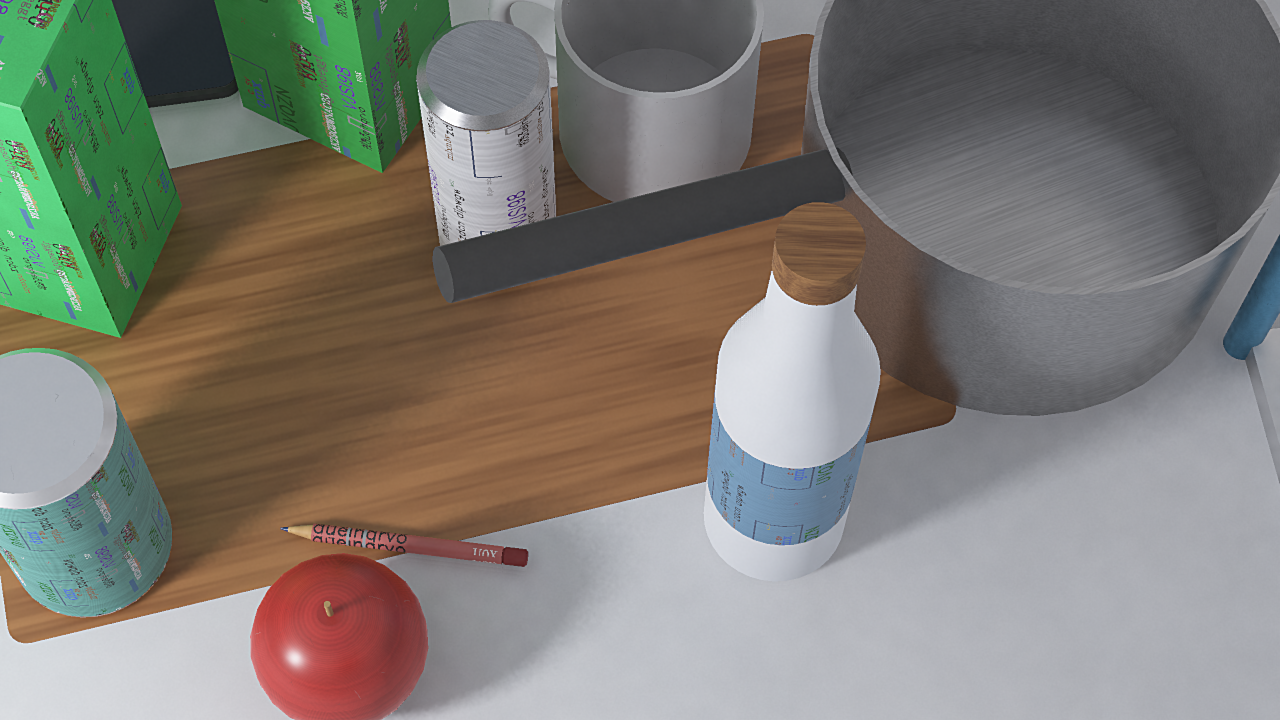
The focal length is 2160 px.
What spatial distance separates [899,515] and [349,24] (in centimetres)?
30.9

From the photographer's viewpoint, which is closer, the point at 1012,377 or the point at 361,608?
the point at 361,608

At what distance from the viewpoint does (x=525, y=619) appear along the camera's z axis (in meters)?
0.896

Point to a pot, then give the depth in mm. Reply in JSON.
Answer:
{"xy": [993, 187], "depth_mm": 989}

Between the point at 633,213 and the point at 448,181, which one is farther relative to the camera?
the point at 448,181

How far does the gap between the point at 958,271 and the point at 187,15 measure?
0.405 meters

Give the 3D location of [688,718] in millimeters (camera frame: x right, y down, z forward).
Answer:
(20, 146, 877)

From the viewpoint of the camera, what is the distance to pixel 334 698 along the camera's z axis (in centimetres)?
82.7

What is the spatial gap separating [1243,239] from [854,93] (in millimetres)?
217

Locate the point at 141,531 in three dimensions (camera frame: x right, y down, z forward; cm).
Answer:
(-19.8, 6.8, 85.9)

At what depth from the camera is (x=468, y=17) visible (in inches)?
40.73

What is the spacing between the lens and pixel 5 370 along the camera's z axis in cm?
80.9

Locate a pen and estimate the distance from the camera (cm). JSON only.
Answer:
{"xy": [412, 544], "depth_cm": 90.2}

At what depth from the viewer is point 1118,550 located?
0.913 meters

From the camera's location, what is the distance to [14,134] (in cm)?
81.1

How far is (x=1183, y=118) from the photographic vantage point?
0.992 m

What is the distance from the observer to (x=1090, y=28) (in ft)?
3.267

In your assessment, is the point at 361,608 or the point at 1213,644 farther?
the point at 1213,644

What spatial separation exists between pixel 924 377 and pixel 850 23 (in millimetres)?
158
